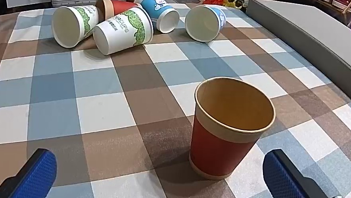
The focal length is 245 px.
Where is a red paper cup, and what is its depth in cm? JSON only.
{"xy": [225, 129], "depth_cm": 17.3}
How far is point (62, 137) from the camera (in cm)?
24.5
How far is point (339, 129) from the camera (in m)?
0.299
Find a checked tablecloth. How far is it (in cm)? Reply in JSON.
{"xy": [80, 105], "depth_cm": 29.0}
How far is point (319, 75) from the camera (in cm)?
42.7
